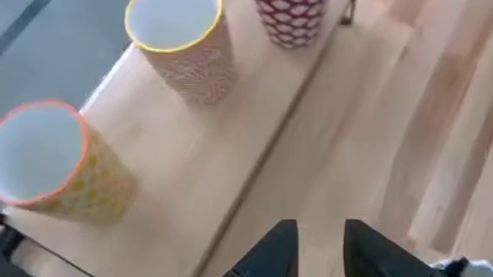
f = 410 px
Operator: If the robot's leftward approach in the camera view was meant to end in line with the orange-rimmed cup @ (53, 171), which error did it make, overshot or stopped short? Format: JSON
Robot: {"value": "stopped short"}
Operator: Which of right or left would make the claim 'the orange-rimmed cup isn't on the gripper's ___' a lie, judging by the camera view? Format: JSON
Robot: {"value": "left"}
